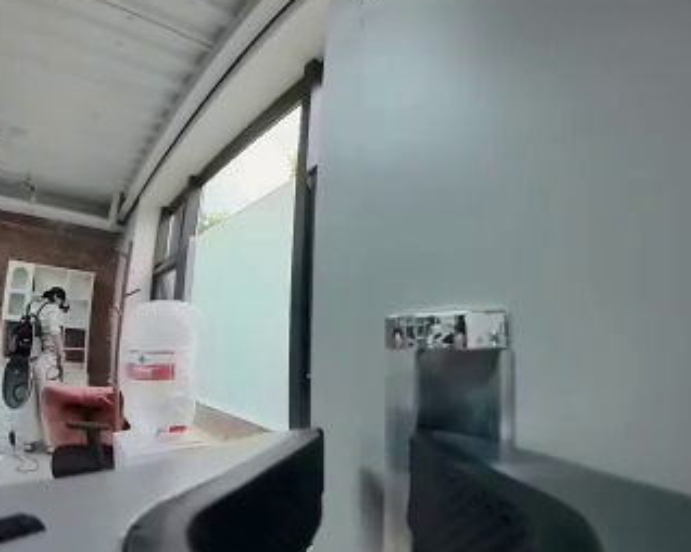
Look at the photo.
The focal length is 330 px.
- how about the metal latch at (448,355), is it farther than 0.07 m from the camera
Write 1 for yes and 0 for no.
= 1
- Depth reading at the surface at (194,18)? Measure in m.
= 1.51
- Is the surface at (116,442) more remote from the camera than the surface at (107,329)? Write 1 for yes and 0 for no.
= 0
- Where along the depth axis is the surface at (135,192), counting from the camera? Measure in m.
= 3.22
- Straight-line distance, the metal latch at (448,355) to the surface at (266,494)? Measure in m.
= 0.07
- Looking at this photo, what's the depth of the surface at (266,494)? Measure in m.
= 0.07
